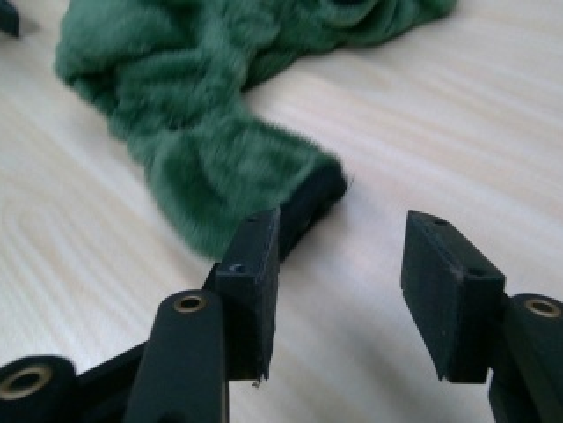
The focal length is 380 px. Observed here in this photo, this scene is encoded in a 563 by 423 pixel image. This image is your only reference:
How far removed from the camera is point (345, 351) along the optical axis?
0.428ft

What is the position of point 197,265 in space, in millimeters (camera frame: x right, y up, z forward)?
(-34, -22, 159)

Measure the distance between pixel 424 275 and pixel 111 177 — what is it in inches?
6.40

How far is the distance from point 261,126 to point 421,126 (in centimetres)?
7.6

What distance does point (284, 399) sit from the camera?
0.413ft

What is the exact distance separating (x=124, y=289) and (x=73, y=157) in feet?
0.293

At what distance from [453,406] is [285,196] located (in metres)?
0.092

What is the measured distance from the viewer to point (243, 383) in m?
0.131

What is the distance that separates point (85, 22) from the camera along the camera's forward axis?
0.178 meters

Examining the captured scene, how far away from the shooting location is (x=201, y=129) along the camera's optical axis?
0.571 ft

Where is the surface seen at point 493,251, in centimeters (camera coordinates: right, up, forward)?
(8.1, -1.5, 14.0)

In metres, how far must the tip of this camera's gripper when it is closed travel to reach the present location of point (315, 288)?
0.040

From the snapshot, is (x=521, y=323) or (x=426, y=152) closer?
(x=521, y=323)

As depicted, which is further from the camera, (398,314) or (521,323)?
(398,314)

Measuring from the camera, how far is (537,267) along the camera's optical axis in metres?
0.134

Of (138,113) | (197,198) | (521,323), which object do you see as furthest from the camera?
(138,113)

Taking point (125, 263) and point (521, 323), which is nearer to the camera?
point (521, 323)

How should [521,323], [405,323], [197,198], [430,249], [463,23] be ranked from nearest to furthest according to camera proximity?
[521,323]
[430,249]
[405,323]
[197,198]
[463,23]

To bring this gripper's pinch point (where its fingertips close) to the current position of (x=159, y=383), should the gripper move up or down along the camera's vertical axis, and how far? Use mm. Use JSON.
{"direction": "down", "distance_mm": 16}

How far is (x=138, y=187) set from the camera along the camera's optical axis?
18.7cm

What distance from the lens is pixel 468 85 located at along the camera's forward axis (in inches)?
7.46

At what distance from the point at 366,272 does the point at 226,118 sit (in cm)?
9.3

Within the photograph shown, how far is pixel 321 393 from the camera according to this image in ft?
0.409

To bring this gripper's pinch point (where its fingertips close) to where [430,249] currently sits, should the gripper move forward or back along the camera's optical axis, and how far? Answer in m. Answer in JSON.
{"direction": "back", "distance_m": 0.030}

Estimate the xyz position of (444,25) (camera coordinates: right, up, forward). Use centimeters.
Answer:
(9.6, 11.0, 21.9)

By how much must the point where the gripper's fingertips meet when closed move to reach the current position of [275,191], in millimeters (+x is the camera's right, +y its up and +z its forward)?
(-18, 15, 46)

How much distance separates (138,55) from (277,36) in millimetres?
73
